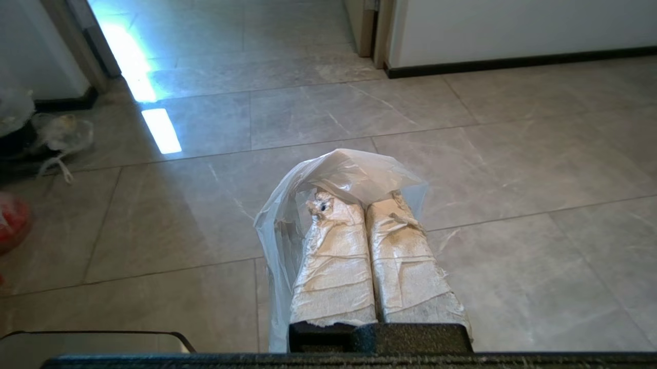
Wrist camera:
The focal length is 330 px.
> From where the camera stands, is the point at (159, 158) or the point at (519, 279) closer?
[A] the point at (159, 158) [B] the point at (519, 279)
[B] the point at (519, 279)
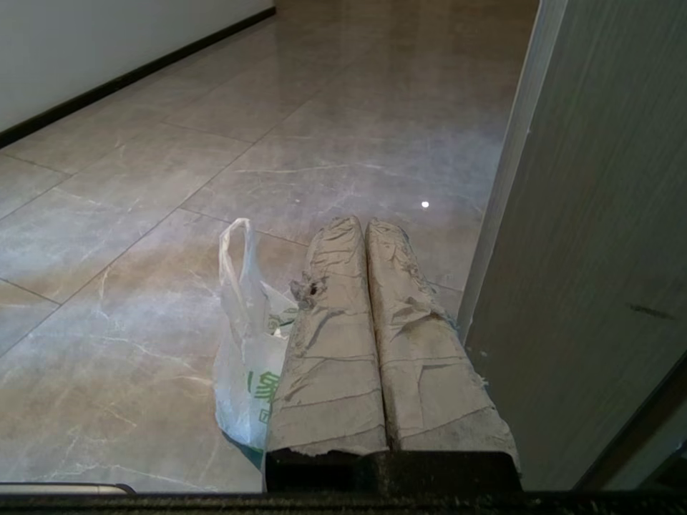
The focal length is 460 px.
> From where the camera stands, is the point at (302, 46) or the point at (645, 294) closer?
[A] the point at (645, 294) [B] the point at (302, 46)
[A] the point at (645, 294)
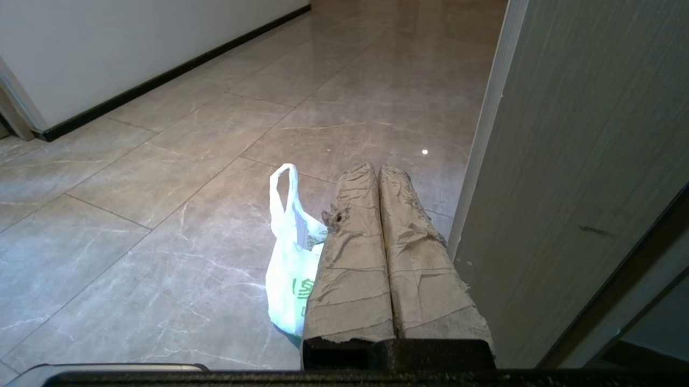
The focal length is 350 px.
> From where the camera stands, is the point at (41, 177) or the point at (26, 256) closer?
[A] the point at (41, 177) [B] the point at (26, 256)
[B] the point at (26, 256)
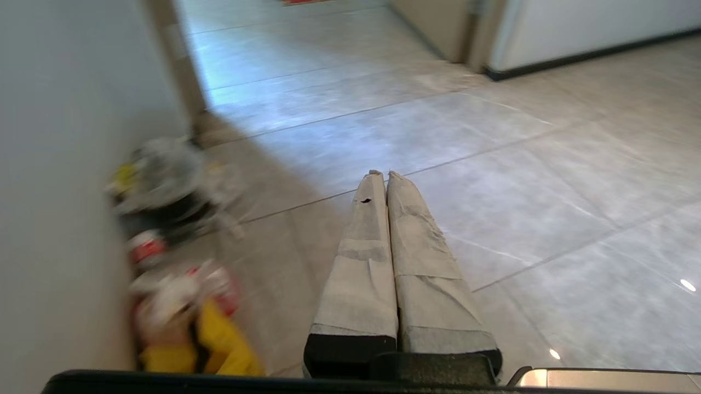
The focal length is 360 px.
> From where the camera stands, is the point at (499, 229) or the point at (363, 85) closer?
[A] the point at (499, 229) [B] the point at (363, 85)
[A] the point at (499, 229)
